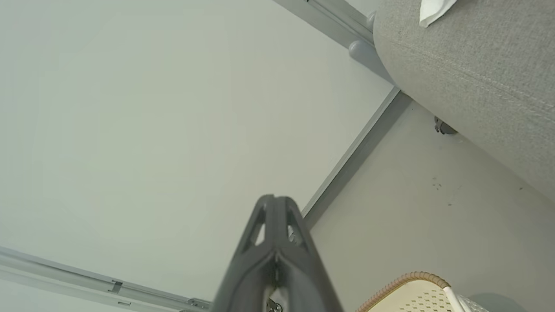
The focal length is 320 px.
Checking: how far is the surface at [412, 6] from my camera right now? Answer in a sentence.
The distance from the camera to the surface at [412, 6] is 374 millimetres.

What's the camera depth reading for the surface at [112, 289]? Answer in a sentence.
The z-distance from the camera to the surface at [112, 289] is 973 millimetres.

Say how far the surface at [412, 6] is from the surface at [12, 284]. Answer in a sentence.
Measured point to point, the surface at [412, 6] and the surface at [12, 284] are 1104 millimetres apart.

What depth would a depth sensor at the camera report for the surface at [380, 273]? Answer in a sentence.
The estimated depth of the surface at [380, 273] from the camera is 696 millimetres.

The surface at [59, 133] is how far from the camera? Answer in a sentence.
Relative to the camera, the surface at [59, 133] sits at a depth of 760 millimetres.

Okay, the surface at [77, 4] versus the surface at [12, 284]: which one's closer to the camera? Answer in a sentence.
Comparing the surface at [77, 4] and the surface at [12, 284], the smaller distance from the camera belongs to the surface at [77, 4].

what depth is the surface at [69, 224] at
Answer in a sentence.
In camera coordinates, the surface at [69, 224] has a depth of 881 millimetres.

